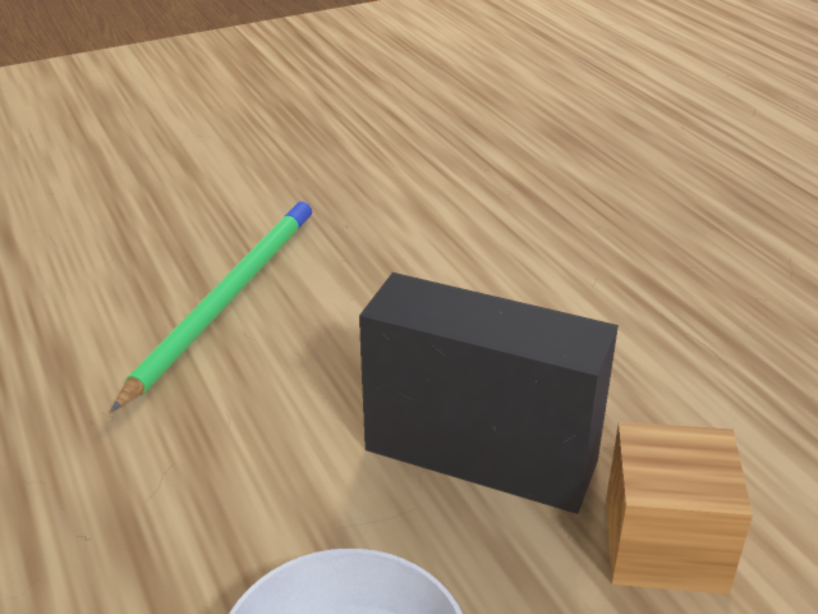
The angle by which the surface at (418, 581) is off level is 87°.
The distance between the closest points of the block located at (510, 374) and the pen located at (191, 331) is 3.2 inches.
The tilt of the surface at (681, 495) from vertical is 90°.
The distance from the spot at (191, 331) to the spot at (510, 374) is 5.4 inches.
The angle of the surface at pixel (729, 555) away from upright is 0°.
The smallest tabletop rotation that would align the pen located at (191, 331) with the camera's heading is 22°.
